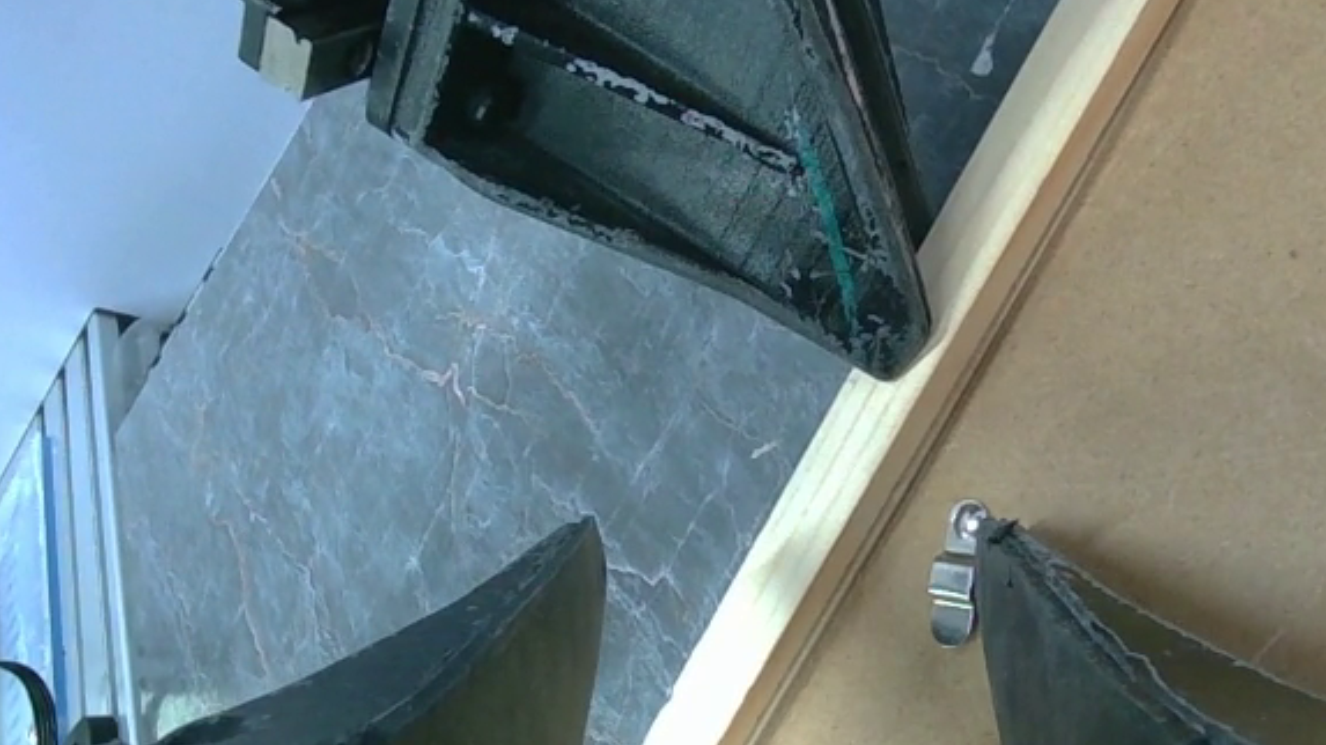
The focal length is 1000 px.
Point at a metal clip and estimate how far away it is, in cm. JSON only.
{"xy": [949, 586], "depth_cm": 15.8}
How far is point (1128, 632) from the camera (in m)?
0.098
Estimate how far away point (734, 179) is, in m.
0.147
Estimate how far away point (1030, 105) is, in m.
0.153
